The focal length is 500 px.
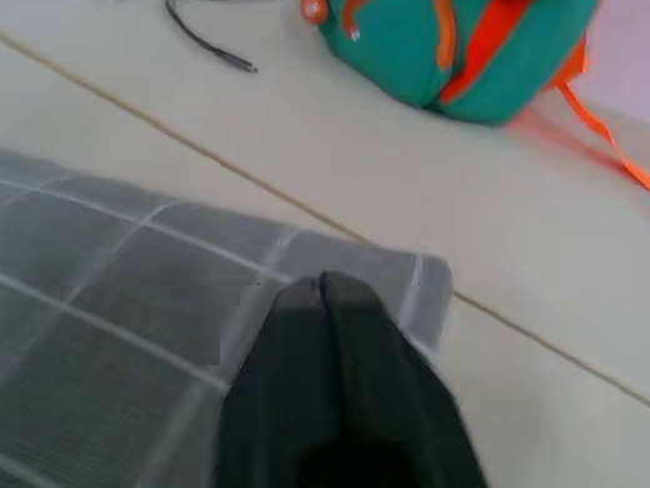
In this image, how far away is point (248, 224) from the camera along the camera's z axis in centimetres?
17.3

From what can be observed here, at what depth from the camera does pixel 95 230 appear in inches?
5.89

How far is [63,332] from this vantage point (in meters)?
0.118

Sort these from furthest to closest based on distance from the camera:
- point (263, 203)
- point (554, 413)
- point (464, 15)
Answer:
point (464, 15), point (263, 203), point (554, 413)

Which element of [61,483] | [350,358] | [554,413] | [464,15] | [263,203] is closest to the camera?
[350,358]

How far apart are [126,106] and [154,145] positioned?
0.126 ft

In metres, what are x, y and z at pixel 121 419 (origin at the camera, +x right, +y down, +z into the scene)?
(-0.045, 0.038, 0.104)

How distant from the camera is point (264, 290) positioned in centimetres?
13.8

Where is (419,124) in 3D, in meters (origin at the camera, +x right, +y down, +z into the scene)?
(0.064, -0.081, 0.345)

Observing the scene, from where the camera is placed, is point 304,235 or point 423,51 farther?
point 423,51

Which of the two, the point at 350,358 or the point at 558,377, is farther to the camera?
the point at 558,377

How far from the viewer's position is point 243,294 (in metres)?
0.136

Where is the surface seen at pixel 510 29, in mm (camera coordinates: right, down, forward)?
(115, -133, 320)

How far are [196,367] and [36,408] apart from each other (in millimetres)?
36

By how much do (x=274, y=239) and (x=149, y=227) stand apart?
0.134 feet

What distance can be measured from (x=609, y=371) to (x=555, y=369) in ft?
0.072

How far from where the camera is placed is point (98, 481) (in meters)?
0.094

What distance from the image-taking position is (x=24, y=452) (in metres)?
0.095

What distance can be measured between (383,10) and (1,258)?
0.997 ft

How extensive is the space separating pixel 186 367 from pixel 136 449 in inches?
0.87

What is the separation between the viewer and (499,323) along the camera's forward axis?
0.627 feet

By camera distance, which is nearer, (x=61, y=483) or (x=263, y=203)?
(x=61, y=483)

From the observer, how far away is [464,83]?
34.2 cm
